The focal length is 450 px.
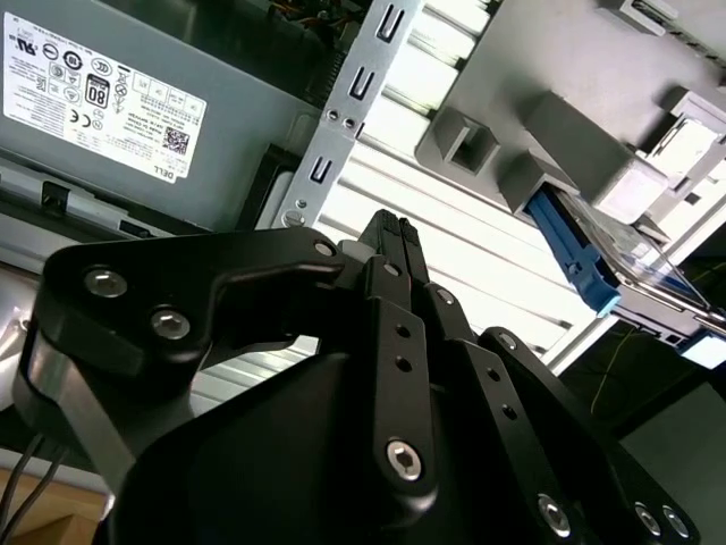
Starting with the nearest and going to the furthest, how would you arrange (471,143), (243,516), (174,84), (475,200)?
(243,516) → (174,84) → (471,143) → (475,200)

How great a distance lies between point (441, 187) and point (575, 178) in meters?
0.139

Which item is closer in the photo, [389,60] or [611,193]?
[389,60]

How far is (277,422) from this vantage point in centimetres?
7.0

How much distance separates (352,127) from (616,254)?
0.608 ft

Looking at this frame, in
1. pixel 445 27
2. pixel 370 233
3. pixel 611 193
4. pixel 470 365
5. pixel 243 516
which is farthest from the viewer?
pixel 445 27

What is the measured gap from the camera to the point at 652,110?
32.8 centimetres

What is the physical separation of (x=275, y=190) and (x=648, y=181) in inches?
6.92

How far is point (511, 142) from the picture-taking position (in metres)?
0.346

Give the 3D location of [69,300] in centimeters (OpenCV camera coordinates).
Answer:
(-4.4, 0.5, 6.7)

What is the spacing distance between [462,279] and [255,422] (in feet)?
1.235

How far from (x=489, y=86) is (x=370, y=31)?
0.198m

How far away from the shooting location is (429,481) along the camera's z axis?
63 mm

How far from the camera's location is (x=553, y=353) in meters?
0.479

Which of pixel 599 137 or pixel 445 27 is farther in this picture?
pixel 445 27

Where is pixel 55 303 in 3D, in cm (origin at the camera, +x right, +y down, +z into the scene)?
(-4.6, 0.5, 6.7)

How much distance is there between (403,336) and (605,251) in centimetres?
21.3

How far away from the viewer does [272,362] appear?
0.468 m

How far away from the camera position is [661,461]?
66.90 inches

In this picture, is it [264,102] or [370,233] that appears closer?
[370,233]

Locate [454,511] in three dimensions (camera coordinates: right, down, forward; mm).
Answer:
(14, 37, 68)

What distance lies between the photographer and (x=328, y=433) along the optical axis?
0.073 m

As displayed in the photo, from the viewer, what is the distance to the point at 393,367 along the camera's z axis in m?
0.082
